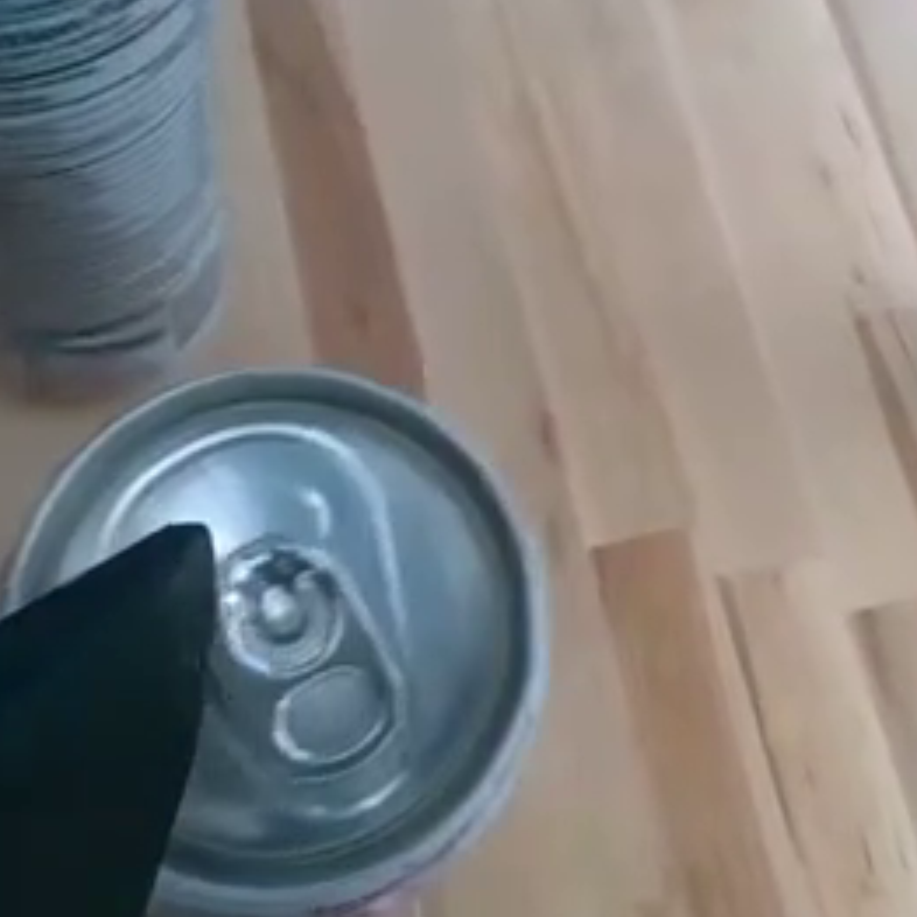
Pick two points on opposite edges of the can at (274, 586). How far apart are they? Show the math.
Real size ≈ 5.6 cm
Edges: (182, 391), (415, 885)
Size in pixels = sqrt((415 - 182)^2 + (885 - 391)^2) = 546 px
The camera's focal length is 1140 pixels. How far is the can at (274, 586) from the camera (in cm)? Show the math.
Distance = focal length * real size / size in pixels = 1140 * 5.6 / 546 = 11.7 cm
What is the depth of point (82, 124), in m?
0.138
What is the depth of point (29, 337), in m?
0.201
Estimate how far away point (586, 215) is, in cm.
45.1
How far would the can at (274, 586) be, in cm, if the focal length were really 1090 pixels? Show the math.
Distance = focal length * real size / size in pixels = 1090 * 5.6 / 546 = 11.2 cm
